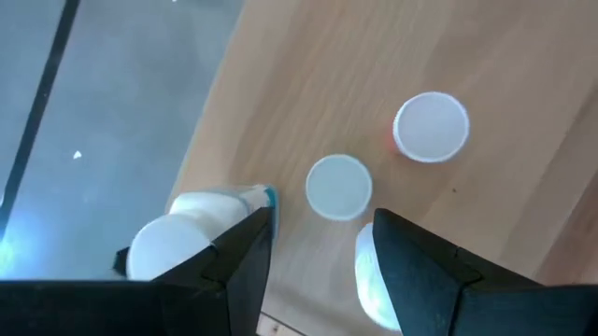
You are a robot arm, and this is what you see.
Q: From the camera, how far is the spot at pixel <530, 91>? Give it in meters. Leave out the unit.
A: 0.16
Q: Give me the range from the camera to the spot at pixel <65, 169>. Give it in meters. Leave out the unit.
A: 1.41
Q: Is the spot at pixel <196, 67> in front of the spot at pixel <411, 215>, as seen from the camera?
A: no
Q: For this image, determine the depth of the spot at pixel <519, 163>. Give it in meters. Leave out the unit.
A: 0.16
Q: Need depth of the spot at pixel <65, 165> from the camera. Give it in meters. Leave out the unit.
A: 1.41
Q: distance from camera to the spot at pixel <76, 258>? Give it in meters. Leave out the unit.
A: 1.43
